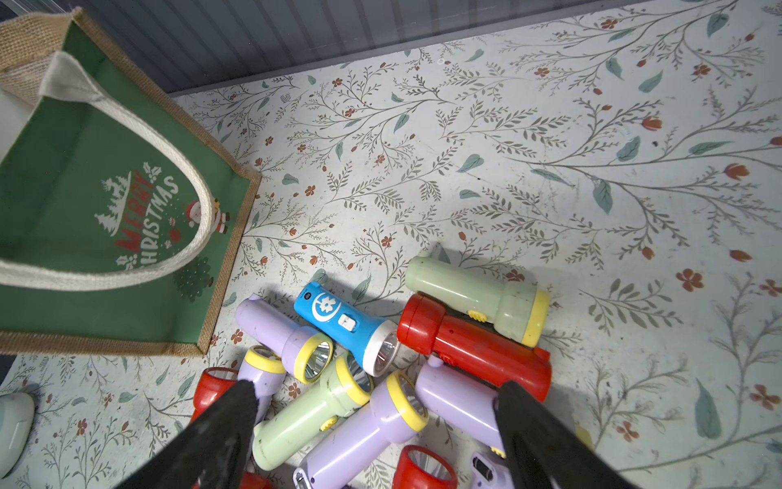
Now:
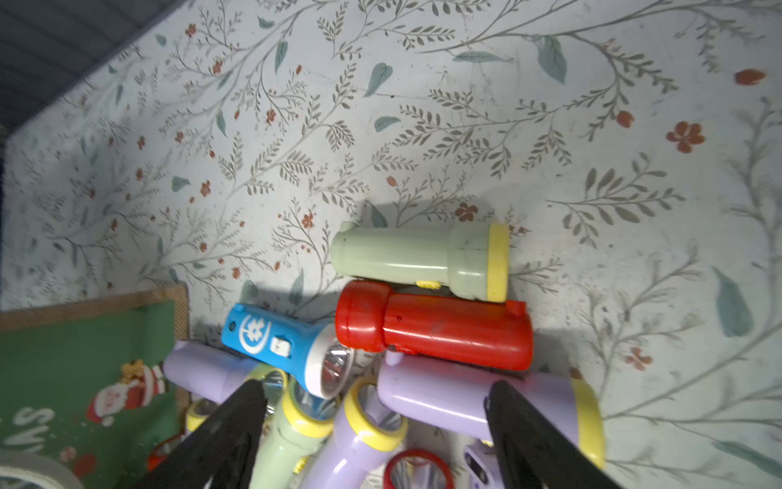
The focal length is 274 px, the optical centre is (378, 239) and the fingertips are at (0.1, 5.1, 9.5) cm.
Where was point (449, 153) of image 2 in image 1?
[512, 231]
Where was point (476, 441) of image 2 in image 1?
[486, 448]
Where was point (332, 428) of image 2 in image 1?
[369, 400]
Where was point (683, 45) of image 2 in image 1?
[697, 219]
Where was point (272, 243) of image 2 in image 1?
[352, 248]
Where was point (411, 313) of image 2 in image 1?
[460, 332]
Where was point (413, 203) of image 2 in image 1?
[475, 257]
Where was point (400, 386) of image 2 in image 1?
[437, 383]
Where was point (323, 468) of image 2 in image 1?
[353, 430]
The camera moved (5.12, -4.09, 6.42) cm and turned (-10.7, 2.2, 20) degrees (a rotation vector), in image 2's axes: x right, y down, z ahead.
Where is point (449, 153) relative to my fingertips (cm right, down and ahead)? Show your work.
In image 1: (512, 231)
Lens distortion: small
Without the rotation = (512, 231) rotated by (10.7, -2.2, -20) degrees = (484, 135)
Parallax in x = 484 - 449 = 35 px
Pixels from centre = 484 - 378 = 106 px
Depth = (focal length * move right - pixels from centre * move ahead) / parallax = (274 * 5.12 - 106 * 6.42) / 35 = (1402.88 - 680.52) / 35 = 722.36 / 35 = 20.6 cm
Right of the camera: about 5.3 cm
Down from the camera: about -6.0 cm
From the fingertips = (right, down, depth) - fingertips = (5.3, -6.0, 20.6) - (0.1, 5.1, 9.5) = (5.2, -11.1, 11.1) cm
Between the fingers? no
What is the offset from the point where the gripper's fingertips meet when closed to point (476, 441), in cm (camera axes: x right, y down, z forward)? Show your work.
In image 1: (486, 448)
Lens distortion: small
Without the rotation = (486, 448) rotated by (10.7, -2.2, -20) degrees = (513, 335)
Parallax in y = 335 - 441 = -106 px
Pixels from centre = 335 - 239 = 96 px
Depth = (focal length * move down - pixels from centre * move ahead) / parallax = (274 * (-4.09) - 96 * 6.42) / (-106) = (-1120.66 - 616.32) / (-106) = -1736.98 / (-106) = 16.4 cm
Right of the camera: about 5.9 cm
Down from the camera: about 11.2 cm
From the fingertips = (right, down, depth) - fingertips = (5.9, 11.2, 16.4) - (0.1, 5.1, 9.5) = (5.8, 6.1, 6.9) cm
Between the fingers? no
